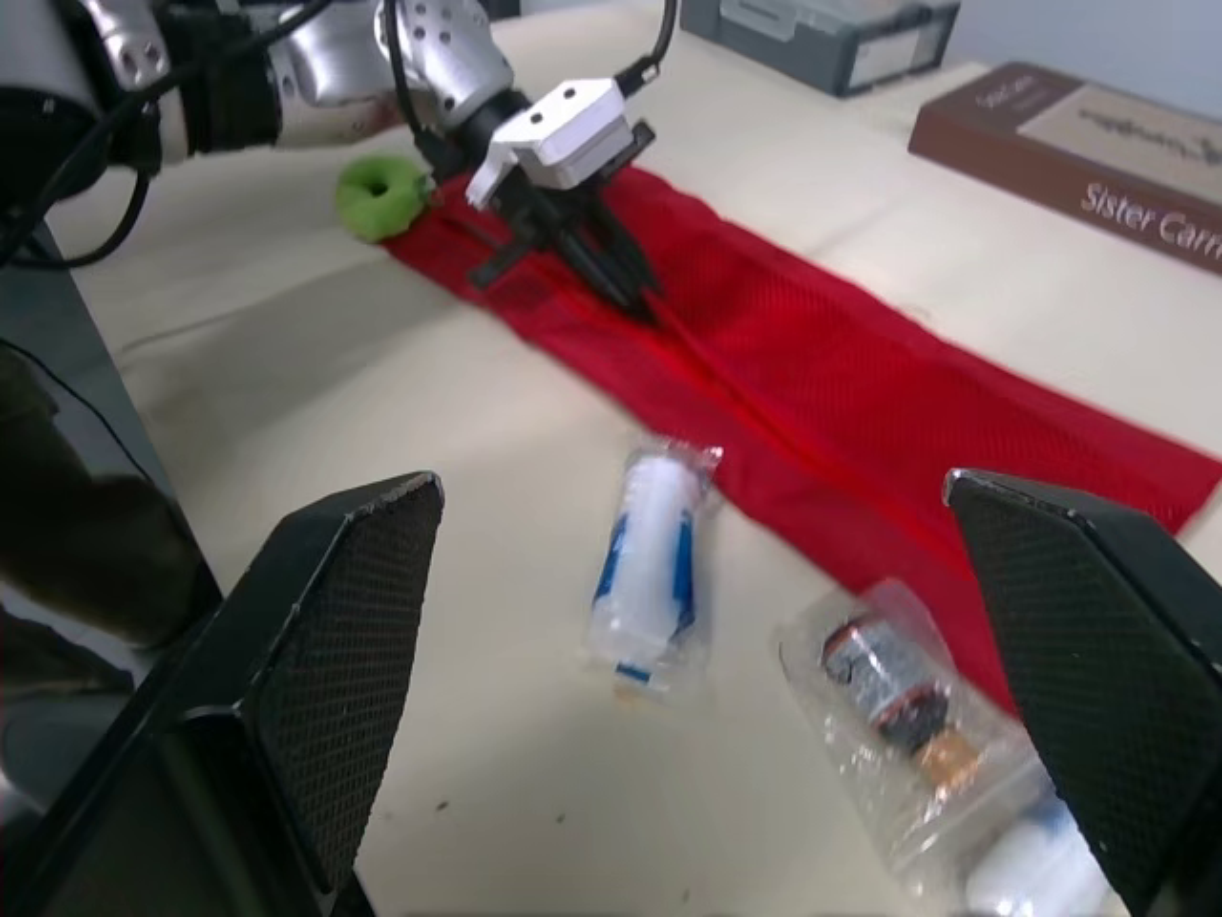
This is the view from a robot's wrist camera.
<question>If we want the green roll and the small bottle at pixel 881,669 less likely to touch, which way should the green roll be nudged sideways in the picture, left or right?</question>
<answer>left</answer>
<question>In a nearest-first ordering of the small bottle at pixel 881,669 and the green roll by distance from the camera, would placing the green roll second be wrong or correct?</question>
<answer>correct</answer>
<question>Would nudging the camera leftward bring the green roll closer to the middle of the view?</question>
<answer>yes</answer>
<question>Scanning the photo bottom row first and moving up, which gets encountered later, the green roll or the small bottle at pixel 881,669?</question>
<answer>the green roll</answer>
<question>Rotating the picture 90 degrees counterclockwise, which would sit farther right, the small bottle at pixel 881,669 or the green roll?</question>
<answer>the small bottle</answer>
